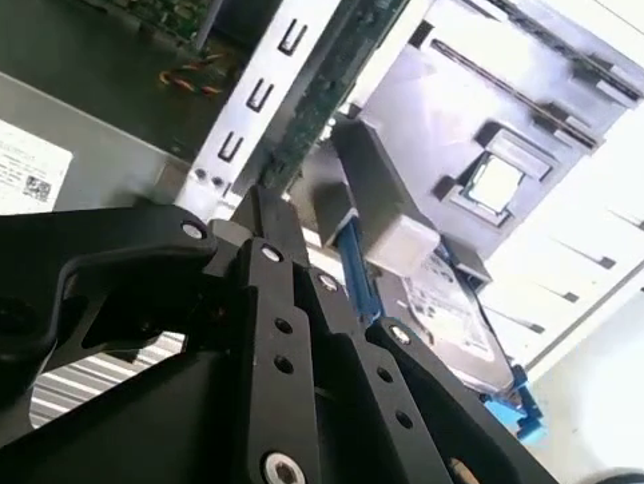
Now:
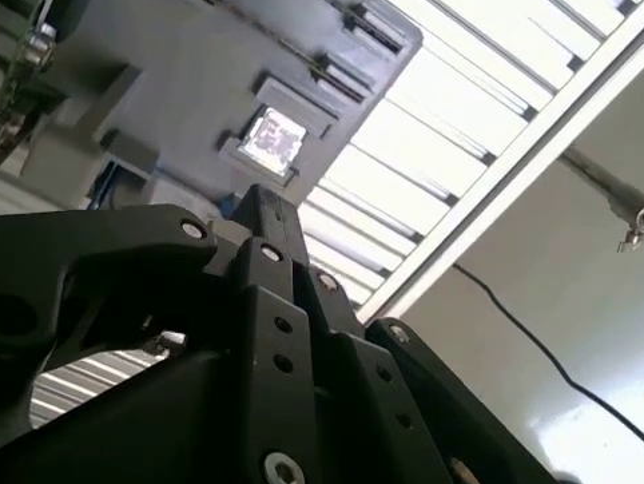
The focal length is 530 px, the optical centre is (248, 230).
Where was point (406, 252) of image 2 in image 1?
[597, 277]
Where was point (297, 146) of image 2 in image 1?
[513, 189]
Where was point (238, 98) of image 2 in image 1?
[464, 147]
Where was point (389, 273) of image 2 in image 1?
[576, 298]
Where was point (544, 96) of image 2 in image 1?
out of view
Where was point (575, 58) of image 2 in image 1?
out of view
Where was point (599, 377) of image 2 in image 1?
out of view
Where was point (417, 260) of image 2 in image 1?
[607, 285]
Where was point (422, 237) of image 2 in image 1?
[614, 263]
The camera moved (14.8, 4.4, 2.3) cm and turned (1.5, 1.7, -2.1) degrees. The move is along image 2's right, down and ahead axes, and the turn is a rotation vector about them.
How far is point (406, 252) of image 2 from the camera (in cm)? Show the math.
In image 1: (597, 277)
Lens distortion: small
Without the rotation = (597, 277) rotated by (-1.5, -1.7, 2.1) degrees = (574, 302)
Parallax in x = 574 - 406 = 168 px
Pixels from centre = 574 - 248 = 326 px
Depth = (focal length * move right - pixels from centre * move ahead) / parallax = (530 * 14.8 - 326 * 2.3) / 168 = (7844 - 749.8) / 168 = 7094.2 / 168 = 42.2 cm
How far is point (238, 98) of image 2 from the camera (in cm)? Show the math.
In image 1: (464, 147)
Lens distortion: small
Without the rotation = (464, 147) rotated by (-1.5, -1.7, 2.1) degrees = (448, 170)
Parallax in x = 448 - 238 = 210 px
Pixels from centre = 448 - 248 = 200 px
Depth = (focal length * move right - pixels from centre * move ahead) / parallax = (530 * 14.8 - 200 * 2.3) / 210 = (7844 - 460) / 210 = 7384 / 210 = 35.2 cm
